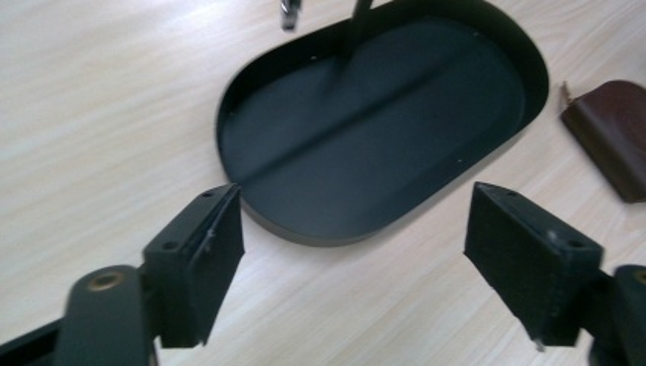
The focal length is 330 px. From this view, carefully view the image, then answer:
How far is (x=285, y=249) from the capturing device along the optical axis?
0.720 ft

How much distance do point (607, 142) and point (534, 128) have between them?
5.4 cm

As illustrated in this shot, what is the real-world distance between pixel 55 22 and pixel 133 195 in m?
0.164

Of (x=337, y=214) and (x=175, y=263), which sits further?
(x=337, y=214)

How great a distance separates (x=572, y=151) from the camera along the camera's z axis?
0.293 m

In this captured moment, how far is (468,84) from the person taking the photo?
11.82 inches

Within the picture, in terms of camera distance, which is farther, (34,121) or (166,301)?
(34,121)

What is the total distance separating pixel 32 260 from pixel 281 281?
147mm

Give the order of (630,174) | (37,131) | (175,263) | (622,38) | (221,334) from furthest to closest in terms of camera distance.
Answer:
(622,38) → (630,174) → (37,131) → (221,334) → (175,263)

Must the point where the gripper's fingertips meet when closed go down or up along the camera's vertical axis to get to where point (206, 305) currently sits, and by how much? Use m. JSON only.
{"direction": "down", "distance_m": 0.020}

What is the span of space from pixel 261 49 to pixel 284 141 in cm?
9.1

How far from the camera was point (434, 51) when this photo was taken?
0.309 meters

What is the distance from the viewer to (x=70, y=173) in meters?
0.216

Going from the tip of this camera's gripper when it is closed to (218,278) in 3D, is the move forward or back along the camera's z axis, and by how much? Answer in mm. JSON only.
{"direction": "back", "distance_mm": 32}

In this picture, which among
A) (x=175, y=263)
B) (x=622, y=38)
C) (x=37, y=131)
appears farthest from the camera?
(x=622, y=38)

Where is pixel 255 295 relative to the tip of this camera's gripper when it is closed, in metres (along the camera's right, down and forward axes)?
(-0.052, 0.062, 0.092)

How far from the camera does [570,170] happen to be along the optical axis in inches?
11.21

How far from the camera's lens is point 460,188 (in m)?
0.259

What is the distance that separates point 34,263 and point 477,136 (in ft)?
1.067

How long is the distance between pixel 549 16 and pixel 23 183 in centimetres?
50.5

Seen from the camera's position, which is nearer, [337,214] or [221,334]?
[221,334]

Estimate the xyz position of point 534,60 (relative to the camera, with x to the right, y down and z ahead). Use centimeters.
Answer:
(19.0, -11.1, 29.5)

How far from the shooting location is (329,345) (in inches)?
7.95

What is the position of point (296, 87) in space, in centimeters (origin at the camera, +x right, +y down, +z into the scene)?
(-2.2, -7.8, 26.8)

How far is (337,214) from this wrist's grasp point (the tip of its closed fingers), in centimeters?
12.2

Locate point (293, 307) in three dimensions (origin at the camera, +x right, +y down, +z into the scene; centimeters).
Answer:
(-1.9, 7.8, 20.7)

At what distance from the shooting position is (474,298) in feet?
0.747
